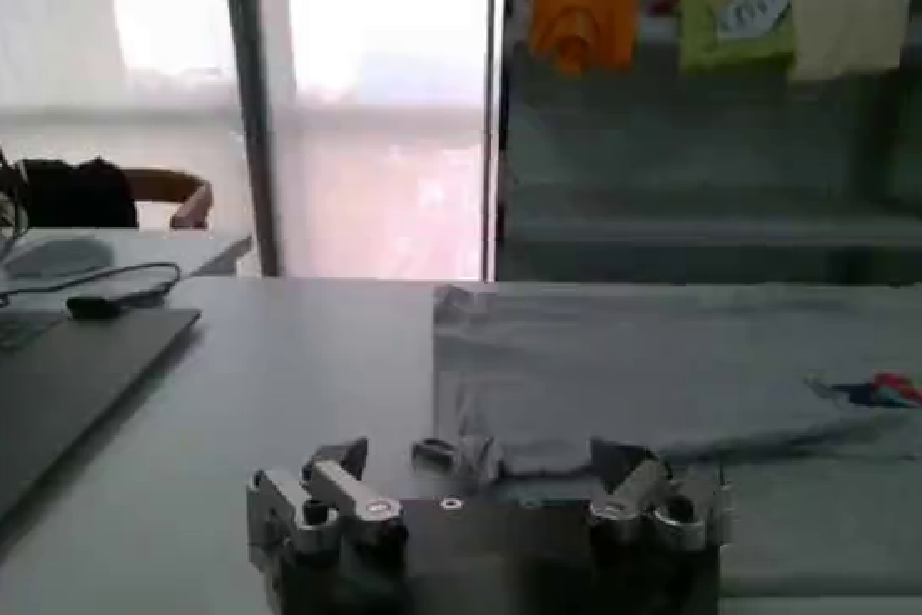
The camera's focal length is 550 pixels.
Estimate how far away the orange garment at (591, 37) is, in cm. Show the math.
Physical span ≈ 18.1 cm
Edges: (530, 37), (635, 37)
Span in pixels = 635 − 530 = 105 px
Depth = focal length × physical span / span in pixels = 550 × 18.1 / 105 = 94.8 cm
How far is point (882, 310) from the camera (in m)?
0.500
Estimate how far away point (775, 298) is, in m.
0.525
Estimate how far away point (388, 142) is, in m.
1.623
